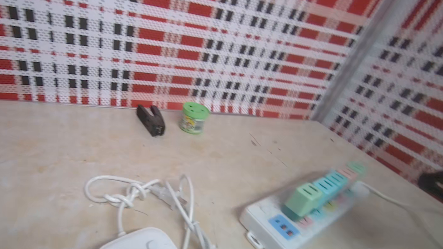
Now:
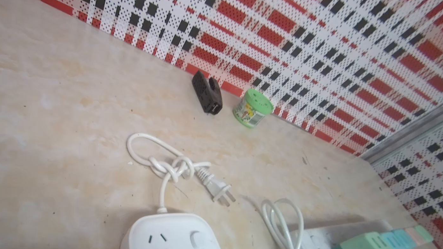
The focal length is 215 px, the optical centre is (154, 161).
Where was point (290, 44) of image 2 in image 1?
[207, 54]
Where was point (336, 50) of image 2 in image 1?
[245, 46]
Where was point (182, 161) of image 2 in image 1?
[132, 187]
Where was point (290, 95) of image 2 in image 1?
[227, 92]
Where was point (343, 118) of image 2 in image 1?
[279, 94]
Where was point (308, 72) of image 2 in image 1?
[233, 69]
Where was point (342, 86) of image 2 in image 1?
[265, 69]
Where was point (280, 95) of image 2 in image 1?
[219, 95]
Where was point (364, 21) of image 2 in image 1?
[255, 18]
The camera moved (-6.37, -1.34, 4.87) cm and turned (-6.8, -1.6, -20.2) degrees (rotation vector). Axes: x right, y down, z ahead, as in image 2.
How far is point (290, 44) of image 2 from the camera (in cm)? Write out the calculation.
Match in image 1: (207, 54)
Lens distortion: small, but non-square pixels can throw off triangulation
Estimated depth ~ 53.0 cm
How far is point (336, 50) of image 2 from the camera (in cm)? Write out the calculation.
Match in image 1: (245, 46)
Lens distortion: small, but non-square pixels can throw off triangulation
Estimated depth ~ 53.5 cm
